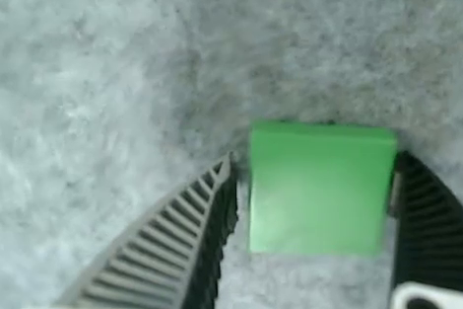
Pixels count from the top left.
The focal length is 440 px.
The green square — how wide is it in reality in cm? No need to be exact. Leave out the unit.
4
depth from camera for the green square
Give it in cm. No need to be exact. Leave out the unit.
11
